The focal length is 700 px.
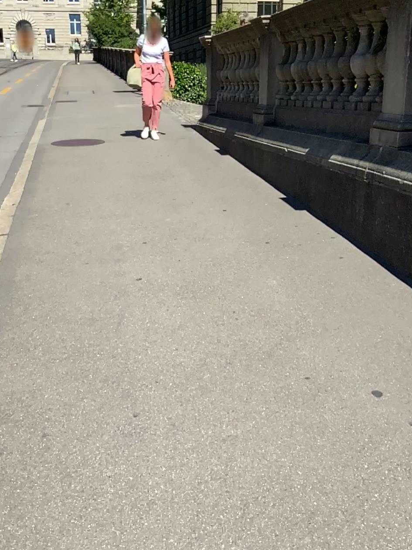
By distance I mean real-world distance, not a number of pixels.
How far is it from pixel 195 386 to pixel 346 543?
1.02m

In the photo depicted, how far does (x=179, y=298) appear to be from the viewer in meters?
3.74

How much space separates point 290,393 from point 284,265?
153 cm

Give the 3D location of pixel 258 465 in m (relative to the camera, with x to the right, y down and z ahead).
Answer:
(0.17, 0.63, 2.31)

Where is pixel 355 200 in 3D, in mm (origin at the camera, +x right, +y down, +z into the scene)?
(1019, -508, 4737)

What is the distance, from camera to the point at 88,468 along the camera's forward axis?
231 centimetres

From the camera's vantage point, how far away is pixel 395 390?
277 centimetres

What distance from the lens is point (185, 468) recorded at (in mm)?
2302

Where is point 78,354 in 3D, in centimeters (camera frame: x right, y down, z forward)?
(-57, 35, 314)

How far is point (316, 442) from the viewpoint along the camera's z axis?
7.97ft

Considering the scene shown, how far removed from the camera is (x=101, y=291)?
12.6ft

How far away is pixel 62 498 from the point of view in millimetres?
2174

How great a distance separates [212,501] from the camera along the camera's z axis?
2140 millimetres

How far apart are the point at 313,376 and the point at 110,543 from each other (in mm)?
1209

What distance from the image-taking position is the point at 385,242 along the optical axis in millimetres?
4275
